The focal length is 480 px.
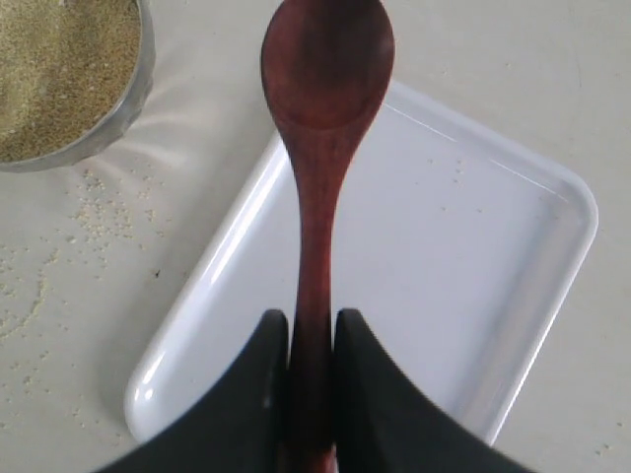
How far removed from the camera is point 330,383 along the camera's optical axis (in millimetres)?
101

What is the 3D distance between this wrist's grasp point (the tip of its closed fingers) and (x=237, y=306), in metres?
0.186

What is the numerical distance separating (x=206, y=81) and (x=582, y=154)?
0.798 ft

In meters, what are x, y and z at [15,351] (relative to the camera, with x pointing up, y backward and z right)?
(-0.083, -0.299, -0.181)

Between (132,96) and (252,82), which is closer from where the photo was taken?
(132,96)

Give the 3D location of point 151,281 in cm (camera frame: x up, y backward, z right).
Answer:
(-4.1, -30.3, -10.0)

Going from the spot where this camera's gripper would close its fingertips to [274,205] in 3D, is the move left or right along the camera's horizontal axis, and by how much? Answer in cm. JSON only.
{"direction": "left", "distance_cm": 2.4}

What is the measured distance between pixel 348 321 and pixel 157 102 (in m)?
0.257

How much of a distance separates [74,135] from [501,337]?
10.79 inches

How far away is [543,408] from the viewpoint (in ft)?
0.934

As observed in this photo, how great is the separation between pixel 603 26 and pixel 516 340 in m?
0.210

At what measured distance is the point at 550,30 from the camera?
0.318 m

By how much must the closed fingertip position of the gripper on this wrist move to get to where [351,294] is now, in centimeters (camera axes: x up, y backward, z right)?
(-1.6, -17.8, 2.4)

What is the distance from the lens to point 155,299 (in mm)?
301

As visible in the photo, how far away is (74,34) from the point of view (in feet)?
0.945

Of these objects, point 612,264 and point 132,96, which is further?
point 612,264

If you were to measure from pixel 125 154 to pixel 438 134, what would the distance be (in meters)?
0.201

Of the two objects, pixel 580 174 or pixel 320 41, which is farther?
pixel 580 174

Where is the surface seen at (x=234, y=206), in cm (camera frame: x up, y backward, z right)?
(0.6, -30.6, -5.0)

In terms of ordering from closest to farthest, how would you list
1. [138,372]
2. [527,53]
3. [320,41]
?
1. [320,41]
2. [138,372]
3. [527,53]

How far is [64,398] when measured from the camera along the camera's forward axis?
0.294 metres

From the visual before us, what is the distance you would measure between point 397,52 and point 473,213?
115mm

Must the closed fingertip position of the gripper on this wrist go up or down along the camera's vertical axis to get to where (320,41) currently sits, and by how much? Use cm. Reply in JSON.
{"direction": "up", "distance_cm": 7.4}

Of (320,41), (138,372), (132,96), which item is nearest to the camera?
(320,41)

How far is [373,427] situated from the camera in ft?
0.232

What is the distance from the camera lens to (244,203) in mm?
302

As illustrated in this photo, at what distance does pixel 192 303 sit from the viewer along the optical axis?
0.295m
